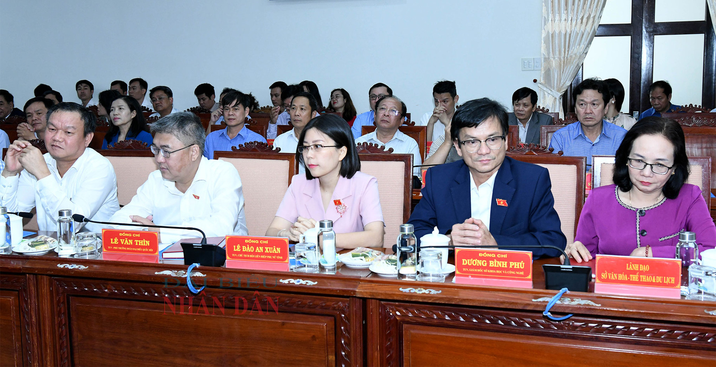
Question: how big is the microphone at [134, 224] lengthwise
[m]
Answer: around 0.46 metres

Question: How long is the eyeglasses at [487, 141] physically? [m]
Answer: around 0.16 metres

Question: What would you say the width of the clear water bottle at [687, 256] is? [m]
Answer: around 0.06 metres

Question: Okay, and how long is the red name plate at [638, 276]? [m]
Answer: around 0.23 metres

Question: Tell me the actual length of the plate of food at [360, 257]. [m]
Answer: around 0.15 metres

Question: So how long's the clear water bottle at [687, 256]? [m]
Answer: around 0.18 metres

